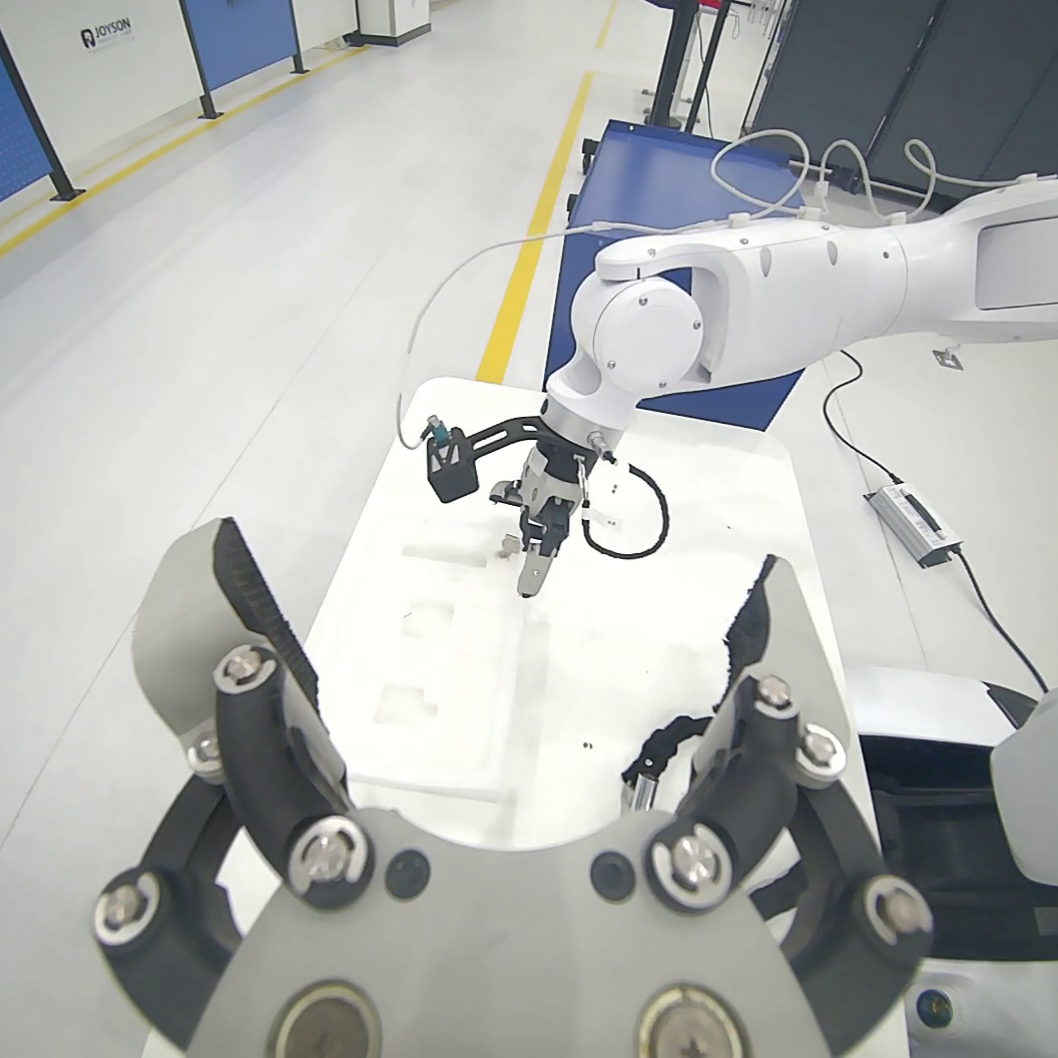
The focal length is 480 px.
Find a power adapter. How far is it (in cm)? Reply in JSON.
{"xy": [914, 521], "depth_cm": 143.5}
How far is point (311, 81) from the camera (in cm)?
386.0
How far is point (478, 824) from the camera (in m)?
0.422
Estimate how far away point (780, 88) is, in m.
2.984
